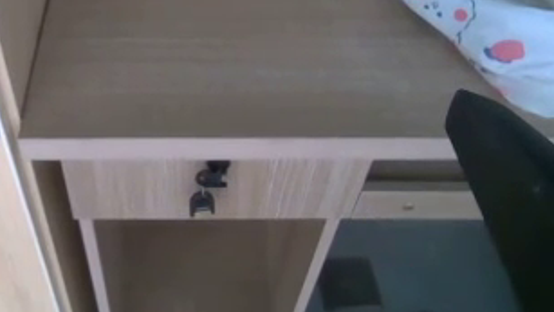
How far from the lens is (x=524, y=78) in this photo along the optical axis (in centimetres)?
54.2

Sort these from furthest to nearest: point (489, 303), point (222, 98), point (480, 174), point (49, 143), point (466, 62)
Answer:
point (489, 303) → point (466, 62) → point (222, 98) → point (49, 143) → point (480, 174)

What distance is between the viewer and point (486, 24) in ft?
1.74

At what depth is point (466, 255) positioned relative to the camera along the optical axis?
125.1 cm

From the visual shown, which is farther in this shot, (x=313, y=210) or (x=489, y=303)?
(x=489, y=303)

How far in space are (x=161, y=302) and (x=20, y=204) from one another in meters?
0.49

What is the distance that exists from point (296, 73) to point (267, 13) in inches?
3.43

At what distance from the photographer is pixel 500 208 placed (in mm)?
120

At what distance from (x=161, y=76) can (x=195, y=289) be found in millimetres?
554

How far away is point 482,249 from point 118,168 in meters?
0.94

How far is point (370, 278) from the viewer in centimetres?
117.7

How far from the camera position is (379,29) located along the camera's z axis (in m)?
0.61

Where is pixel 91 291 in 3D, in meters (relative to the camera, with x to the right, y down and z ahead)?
(-0.261, 0.193, 0.805)

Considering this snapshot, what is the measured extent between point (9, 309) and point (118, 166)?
0.30 m

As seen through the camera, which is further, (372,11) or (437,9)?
(372,11)

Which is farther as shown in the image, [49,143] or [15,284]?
[15,284]

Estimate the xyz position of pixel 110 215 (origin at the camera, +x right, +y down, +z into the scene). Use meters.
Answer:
(-0.166, 0.061, 0.575)

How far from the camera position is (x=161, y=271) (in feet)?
3.28

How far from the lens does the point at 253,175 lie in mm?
549

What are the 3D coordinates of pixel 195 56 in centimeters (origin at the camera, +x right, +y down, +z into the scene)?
(-7.6, -9.2, 55.0)

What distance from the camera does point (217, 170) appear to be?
0.52 m

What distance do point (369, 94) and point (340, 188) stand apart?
0.10m

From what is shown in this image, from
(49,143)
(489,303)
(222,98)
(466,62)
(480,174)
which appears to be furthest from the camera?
(489,303)
